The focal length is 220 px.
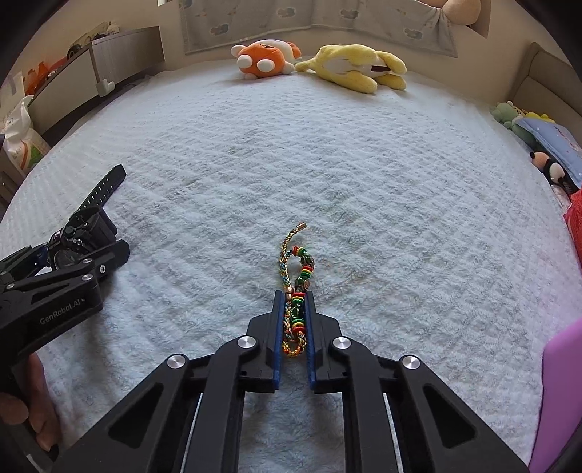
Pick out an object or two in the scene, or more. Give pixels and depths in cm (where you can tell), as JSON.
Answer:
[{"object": "orange plush", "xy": [265, 60], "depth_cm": 34.4}, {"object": "blue pillow", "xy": [549, 145]}, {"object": "yellow plush", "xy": [357, 69], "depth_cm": 32.5}, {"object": "watch", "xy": [78, 237]}]

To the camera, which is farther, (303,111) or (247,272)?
(303,111)

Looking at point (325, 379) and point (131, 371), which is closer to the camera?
point (325, 379)

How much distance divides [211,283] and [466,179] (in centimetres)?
28.6

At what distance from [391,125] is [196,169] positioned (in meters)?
0.257

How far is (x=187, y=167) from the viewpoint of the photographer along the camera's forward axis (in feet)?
0.622

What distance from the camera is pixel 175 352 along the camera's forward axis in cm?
10.0

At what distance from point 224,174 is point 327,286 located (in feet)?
0.427

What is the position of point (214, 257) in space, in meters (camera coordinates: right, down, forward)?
(-0.049, 0.006, 0.135)

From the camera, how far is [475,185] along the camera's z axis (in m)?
0.196

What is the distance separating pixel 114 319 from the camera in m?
0.105

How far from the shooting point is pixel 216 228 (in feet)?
0.486

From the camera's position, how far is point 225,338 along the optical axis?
0.349ft

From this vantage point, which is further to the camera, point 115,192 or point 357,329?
point 115,192

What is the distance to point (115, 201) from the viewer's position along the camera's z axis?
16.7cm

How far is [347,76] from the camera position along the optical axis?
1.097ft

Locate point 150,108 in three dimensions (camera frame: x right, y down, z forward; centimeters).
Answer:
(-29.2, -28.6, 32.1)

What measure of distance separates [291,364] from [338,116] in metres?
0.287
